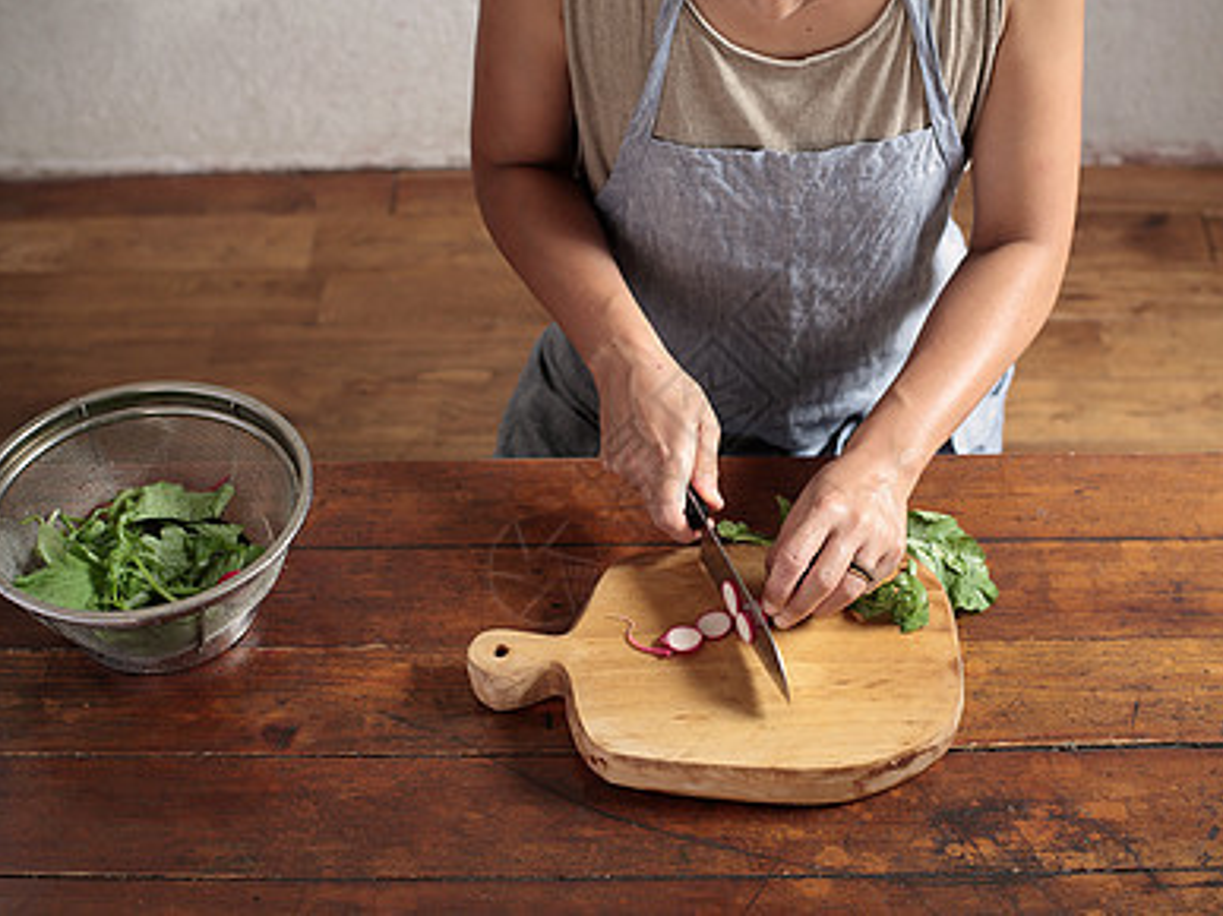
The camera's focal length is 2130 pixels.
Quick one: is the wooden cutting board under 1 foot wide?
Answer: yes
The kitchen knife — depth? No need to be exact.
Answer: 5 feet.
How far into the scene is the wooden cutting board, counting from the camera? No need to be exact.
Answer: About 5 feet.
